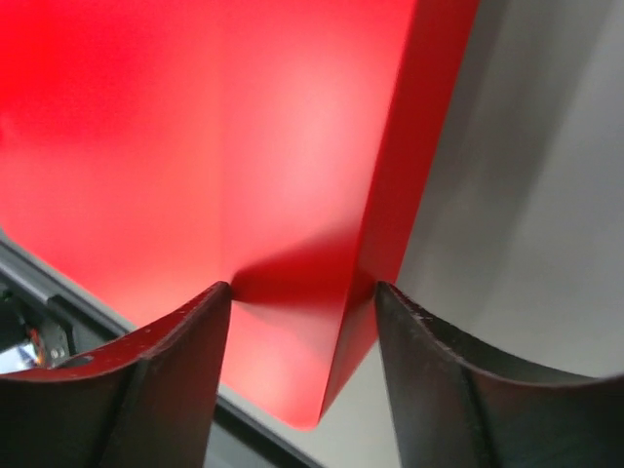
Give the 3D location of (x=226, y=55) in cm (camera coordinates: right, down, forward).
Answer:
(-2.6, -5.5, 11.5)

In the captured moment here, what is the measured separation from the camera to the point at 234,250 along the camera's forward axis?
0.139 meters

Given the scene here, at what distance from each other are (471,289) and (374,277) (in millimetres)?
56

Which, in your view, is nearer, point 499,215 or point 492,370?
point 492,370

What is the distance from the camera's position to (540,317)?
0.155 m

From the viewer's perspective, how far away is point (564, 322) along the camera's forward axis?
0.151m

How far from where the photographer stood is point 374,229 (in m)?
0.118

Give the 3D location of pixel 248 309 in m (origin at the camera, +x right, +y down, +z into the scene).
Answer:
(-0.024, 0.027, 0.144)

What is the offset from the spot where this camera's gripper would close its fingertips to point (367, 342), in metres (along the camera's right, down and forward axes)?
(0.027, 0.024, 0.012)

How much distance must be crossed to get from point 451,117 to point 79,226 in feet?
0.596

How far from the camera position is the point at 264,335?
0.471 ft

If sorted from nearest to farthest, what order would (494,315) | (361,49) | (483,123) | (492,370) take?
(492,370), (361,49), (483,123), (494,315)

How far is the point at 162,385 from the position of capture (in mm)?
76

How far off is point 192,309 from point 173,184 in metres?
0.058

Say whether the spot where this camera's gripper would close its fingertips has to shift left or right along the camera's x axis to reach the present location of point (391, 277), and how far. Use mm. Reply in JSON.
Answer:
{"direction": "right", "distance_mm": 37}

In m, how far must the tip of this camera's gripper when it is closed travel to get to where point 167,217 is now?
0.061

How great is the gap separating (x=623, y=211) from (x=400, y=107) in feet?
0.306

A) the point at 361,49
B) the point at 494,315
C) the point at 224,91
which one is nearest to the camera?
the point at 361,49

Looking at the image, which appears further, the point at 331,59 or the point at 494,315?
the point at 494,315

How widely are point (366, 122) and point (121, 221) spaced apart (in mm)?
125

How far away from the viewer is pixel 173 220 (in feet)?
0.499

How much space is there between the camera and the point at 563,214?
0.459 ft

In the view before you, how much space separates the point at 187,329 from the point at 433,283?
0.118m

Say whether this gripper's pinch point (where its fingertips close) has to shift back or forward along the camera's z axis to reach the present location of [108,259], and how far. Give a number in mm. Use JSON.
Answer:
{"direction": "forward", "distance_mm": 36}

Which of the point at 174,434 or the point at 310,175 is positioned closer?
the point at 174,434

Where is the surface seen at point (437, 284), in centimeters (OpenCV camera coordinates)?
(5.7, 2.1, 17.4)

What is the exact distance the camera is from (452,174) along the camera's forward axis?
15.5 cm
